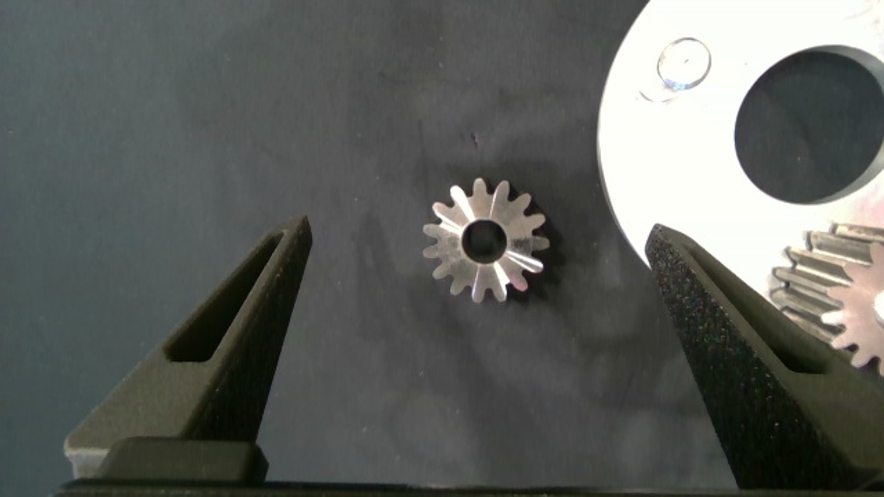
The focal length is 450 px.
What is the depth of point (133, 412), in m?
0.067
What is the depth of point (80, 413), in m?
0.215
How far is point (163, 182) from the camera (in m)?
0.187
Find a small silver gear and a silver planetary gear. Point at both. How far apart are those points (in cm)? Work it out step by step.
Small silver gear: pixel (484, 213), depth ≈ 15.6 cm
Silver planetary gear: pixel (830, 294), depth ≈ 13.9 cm
Difference in the image plane ≈ 11.0 cm
Depth difference = 15.6 − 13.9 = 1.7 cm
Distance = √(difference in the image plane² + depth difference²) = √(11.0² + 1.7²) = 11.1 cm
